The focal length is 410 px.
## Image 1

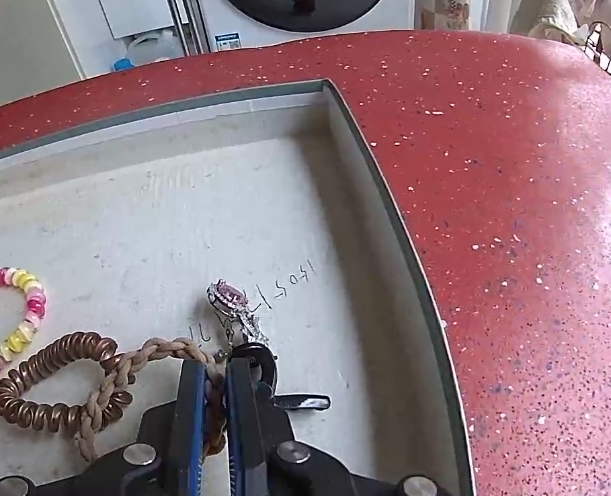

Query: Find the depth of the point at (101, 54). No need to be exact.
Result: ~91 cm.
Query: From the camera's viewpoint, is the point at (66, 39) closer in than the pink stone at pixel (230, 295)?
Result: No.
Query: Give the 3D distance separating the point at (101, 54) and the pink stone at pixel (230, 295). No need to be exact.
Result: ~105 cm.
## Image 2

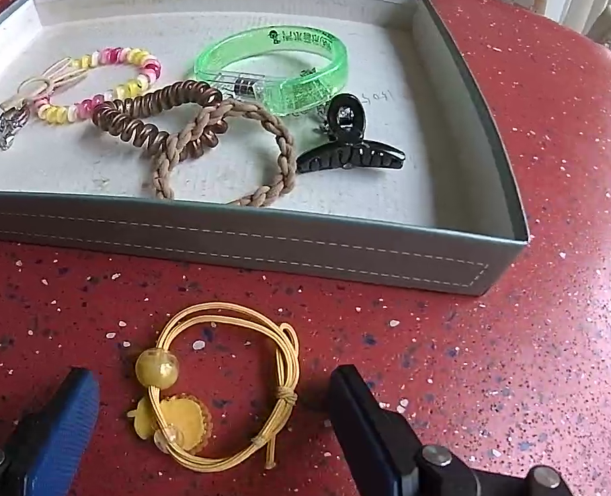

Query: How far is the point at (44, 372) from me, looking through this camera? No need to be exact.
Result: ~12 cm.
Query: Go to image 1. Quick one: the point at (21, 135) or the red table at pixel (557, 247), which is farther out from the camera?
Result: The point at (21, 135).
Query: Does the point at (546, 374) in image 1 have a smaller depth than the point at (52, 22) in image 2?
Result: Yes.
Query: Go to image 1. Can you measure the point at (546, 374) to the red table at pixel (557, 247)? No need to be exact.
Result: ~7 cm.
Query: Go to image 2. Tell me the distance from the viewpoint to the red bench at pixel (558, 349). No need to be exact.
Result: ~14 cm.
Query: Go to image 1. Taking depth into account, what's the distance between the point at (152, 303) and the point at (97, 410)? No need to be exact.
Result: ~5 cm.
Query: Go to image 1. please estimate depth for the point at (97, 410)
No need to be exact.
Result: ~12 cm.
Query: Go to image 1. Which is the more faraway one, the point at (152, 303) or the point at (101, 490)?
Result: The point at (152, 303).
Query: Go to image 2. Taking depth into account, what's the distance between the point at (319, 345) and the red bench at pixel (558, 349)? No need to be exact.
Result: ~10 cm.
